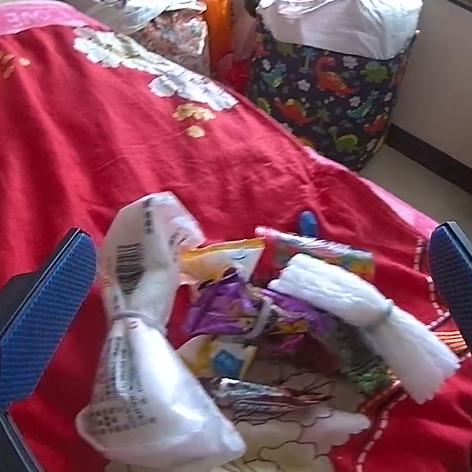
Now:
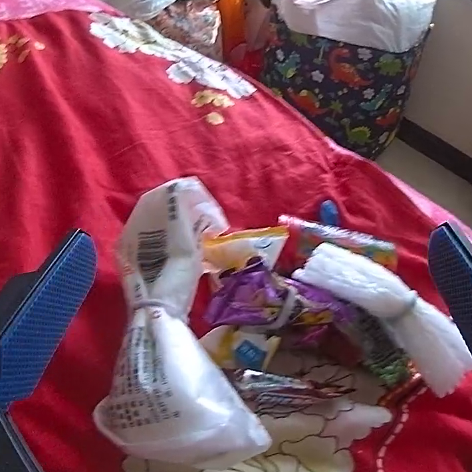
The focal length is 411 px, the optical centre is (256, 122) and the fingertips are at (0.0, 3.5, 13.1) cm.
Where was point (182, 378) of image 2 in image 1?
[158, 386]
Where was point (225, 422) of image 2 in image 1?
[199, 428]
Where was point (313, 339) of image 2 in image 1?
[289, 348]
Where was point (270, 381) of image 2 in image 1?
[247, 389]
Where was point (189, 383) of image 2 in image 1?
[165, 391]
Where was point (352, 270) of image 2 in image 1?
[327, 280]
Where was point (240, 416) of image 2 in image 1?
[214, 423]
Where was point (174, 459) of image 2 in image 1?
[152, 464]
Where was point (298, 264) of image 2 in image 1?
[274, 274]
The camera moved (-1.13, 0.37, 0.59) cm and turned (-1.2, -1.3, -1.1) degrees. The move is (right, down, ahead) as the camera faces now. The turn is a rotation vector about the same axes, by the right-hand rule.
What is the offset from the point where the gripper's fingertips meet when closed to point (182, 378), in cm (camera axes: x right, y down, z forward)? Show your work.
In image 1: (158, 386)
Lens distortion: too large to triangulate
Depth by eye ≈ 14.9 cm
Right of the camera ≈ -3.2 cm
Down from the camera ≈ 11.0 cm
From the fingertips = (right, down, depth) - fingertips = (-3.2, 11.0, 14.9) - (0.0, 3.5, 13.1) = (-3.2, 7.5, 1.8) cm
Between the fingers? no
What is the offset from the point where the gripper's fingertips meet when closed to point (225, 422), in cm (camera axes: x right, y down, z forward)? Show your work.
In image 1: (199, 428)
Lens distortion: too large to triangulate
Depth by eye ≈ 13.6 cm
Right of the camera ≈ -1.3 cm
Down from the camera ≈ 12.4 cm
From the fingertips = (right, down, depth) - fingertips = (-1.3, 12.4, 13.6) - (0.0, 3.5, 13.1) = (-1.3, 8.9, 0.5) cm
Between the fingers? no
